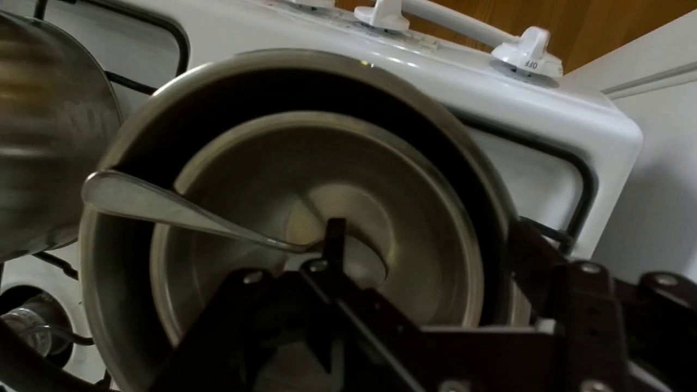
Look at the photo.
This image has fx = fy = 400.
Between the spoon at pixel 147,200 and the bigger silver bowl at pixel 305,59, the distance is 8.5 centimeters.
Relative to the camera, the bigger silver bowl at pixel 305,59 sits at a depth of 15.1 centimeters.
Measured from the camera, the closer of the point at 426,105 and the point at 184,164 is the point at 426,105.
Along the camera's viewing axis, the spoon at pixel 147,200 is 16.2 centimeters out.
